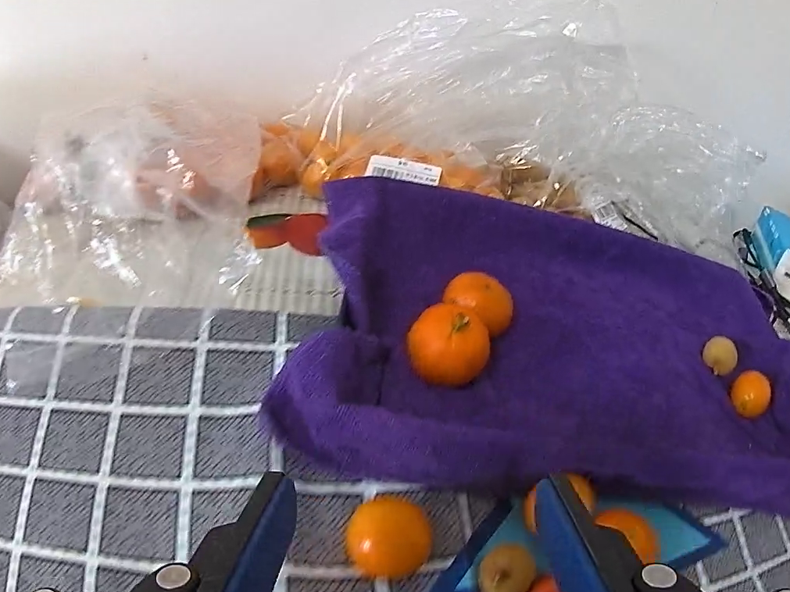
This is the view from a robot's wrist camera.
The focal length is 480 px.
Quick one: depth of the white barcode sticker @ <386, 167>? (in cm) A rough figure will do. 35 centimeters
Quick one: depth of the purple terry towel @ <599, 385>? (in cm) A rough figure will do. 27 centimeters
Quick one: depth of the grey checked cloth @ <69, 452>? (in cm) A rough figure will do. 18 centimeters
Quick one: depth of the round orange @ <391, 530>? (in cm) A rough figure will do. 17 centimeters
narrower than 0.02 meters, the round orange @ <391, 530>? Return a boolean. false
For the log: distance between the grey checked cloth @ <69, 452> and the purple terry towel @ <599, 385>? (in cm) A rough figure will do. 29 centimeters
